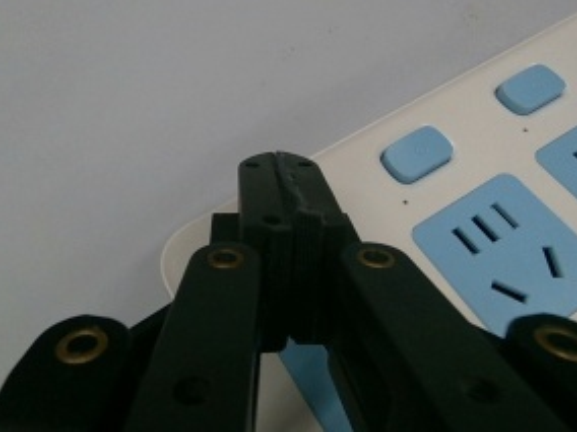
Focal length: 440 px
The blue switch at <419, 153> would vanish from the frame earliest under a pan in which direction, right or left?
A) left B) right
A)

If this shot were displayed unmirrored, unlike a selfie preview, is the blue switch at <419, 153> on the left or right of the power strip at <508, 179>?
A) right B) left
B)

